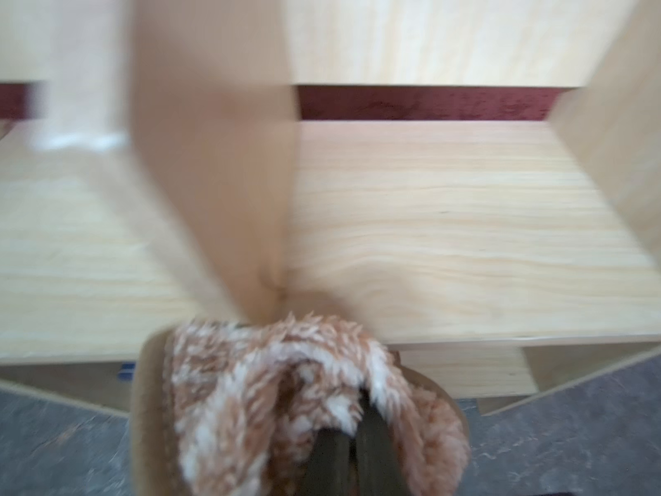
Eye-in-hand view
- Which of these two is further from the camera: the spot at column 456, row 338, the point at pixel column 450, row 223?
- The point at pixel column 450, row 223
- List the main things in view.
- shelving unit, fluffy fabric item, dark gripper, grey floor
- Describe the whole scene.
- A dark gripper is at the bottom of the view with a fluffy brown and white item, in front of a pale wooden shelving unit. An upright divider splits the shelf, and a strip of dark red shows behind it. A grey, marbled floor is visible below.
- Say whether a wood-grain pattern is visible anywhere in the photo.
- Yes, a wood-grain pattern is visible.
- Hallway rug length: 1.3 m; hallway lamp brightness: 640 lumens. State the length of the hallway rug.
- 1.3 m
